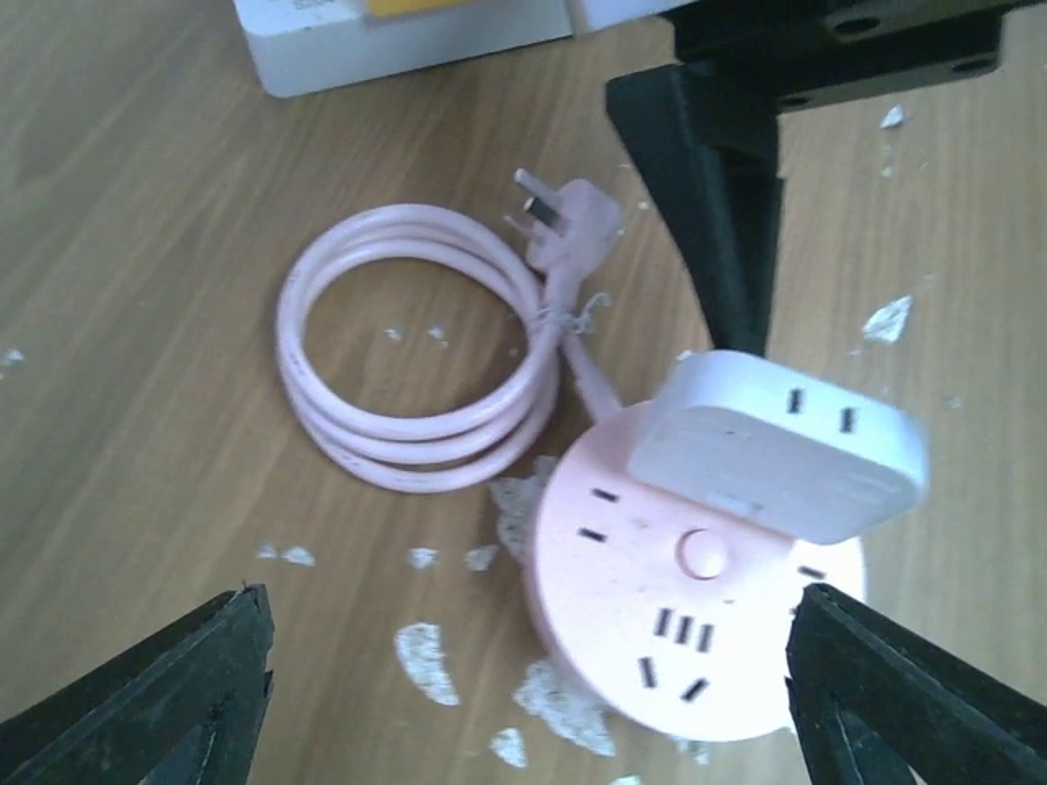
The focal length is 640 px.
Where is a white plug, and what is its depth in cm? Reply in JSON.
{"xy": [777, 442], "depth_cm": 14.6}
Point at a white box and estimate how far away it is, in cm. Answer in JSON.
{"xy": [409, 41], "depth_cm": 26.6}
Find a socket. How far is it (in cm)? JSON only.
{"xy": [687, 622], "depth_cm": 18.1}
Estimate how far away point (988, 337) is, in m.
0.261
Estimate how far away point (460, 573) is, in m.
0.208
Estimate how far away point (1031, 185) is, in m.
0.294
